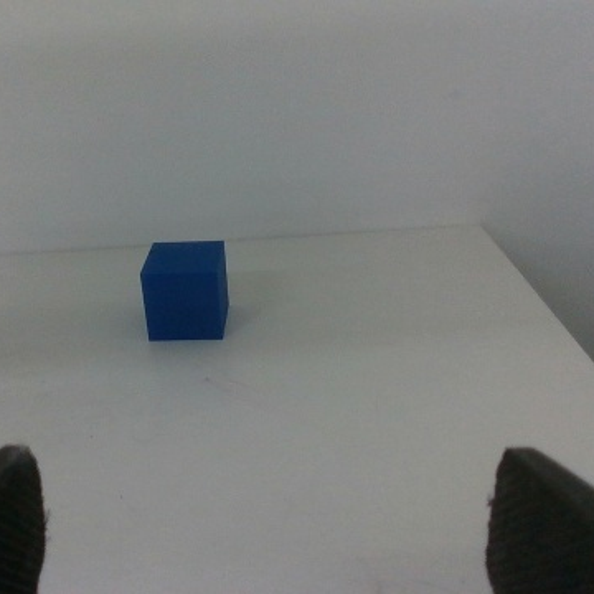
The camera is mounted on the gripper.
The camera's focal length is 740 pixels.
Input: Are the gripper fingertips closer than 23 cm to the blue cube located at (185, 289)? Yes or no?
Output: No.
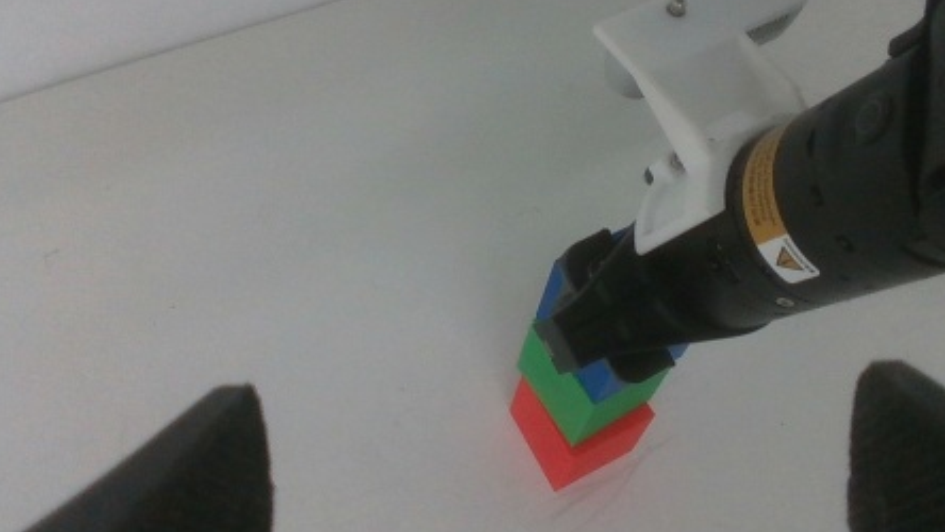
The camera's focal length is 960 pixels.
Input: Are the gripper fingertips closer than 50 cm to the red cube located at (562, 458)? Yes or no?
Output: Yes.
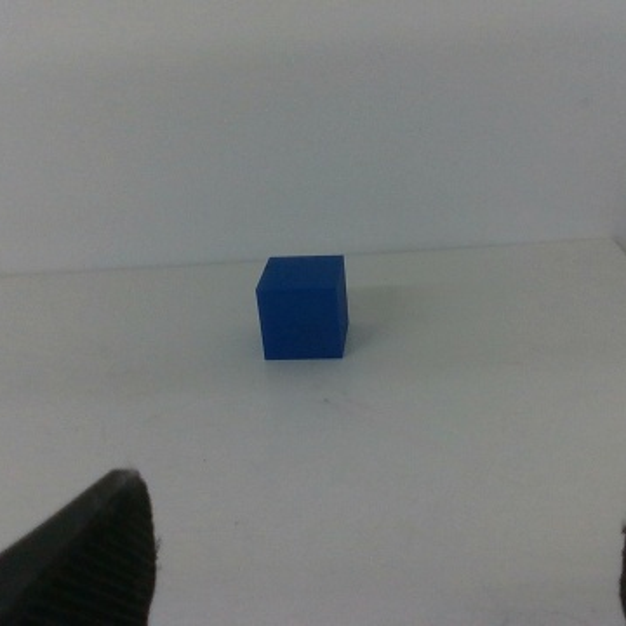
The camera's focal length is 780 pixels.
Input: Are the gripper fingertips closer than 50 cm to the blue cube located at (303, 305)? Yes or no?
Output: Yes.
